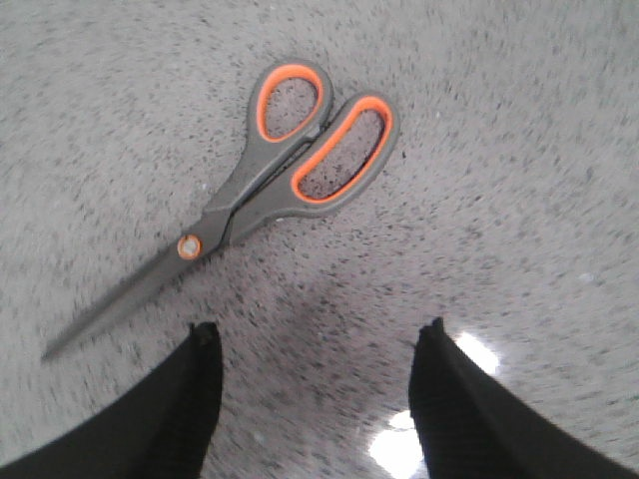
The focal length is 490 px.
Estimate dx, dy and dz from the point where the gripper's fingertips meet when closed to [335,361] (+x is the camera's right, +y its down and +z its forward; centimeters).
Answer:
(0.8, 3.2, 10.9)

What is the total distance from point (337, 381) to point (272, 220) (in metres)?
0.081

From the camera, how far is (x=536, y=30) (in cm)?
26.2

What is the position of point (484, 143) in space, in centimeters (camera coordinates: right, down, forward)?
(8.3, -3.8, 24.8)

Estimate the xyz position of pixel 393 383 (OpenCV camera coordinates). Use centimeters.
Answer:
(3.3, 7.4, 22.3)

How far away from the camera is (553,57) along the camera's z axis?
25.8 cm

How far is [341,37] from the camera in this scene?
0.262 meters

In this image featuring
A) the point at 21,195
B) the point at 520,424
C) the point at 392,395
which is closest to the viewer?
the point at 520,424

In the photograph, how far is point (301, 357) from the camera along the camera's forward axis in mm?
225

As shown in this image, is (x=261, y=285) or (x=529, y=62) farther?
(x=529, y=62)

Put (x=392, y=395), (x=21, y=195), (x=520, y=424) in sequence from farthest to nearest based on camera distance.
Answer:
(x=21, y=195)
(x=392, y=395)
(x=520, y=424)

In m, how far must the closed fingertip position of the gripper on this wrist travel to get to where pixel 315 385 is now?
0.114

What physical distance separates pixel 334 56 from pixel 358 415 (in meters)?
0.178

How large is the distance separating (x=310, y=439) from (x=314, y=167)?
0.412ft

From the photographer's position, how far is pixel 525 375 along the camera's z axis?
223 millimetres

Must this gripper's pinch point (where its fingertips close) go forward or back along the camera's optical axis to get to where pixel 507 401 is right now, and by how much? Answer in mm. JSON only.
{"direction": "back", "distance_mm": 33}

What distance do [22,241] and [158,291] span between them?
0.071 metres

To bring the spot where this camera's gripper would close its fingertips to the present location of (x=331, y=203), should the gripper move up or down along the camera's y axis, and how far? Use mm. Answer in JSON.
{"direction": "up", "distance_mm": 41}

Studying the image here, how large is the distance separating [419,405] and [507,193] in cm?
16.0

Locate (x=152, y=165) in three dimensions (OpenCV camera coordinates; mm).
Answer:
(-84, -27, 246)

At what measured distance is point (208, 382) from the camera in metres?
0.097

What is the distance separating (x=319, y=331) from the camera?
0.228 m

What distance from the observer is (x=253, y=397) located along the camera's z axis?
22.2 centimetres

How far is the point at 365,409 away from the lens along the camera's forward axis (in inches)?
8.68

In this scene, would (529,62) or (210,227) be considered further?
(529,62)

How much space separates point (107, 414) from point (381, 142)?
0.623 feet
